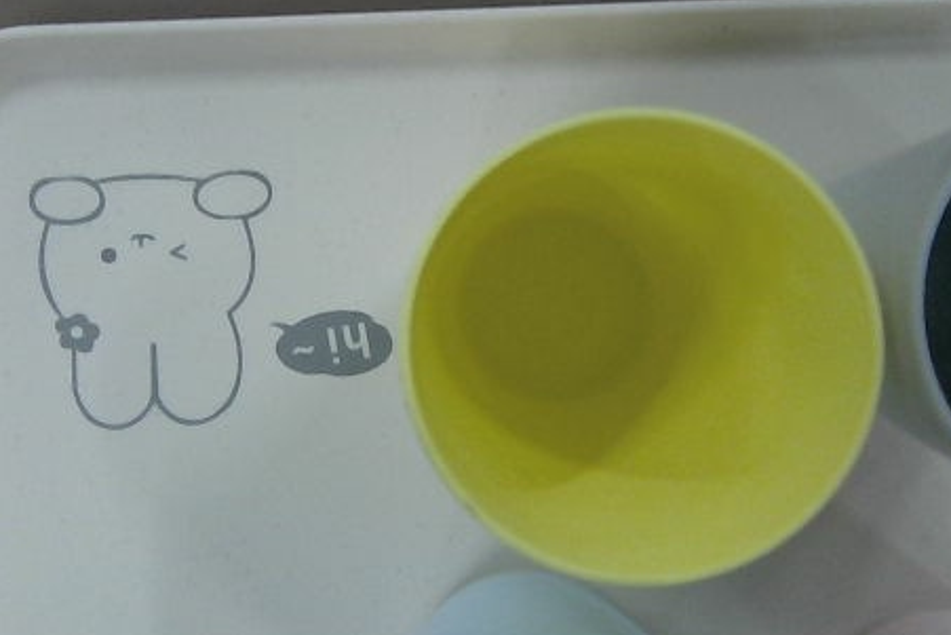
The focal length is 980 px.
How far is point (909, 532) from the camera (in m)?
0.232
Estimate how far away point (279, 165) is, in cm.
24.0
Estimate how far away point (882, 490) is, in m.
0.233
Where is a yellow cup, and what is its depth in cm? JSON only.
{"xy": [644, 317], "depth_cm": 23.2}
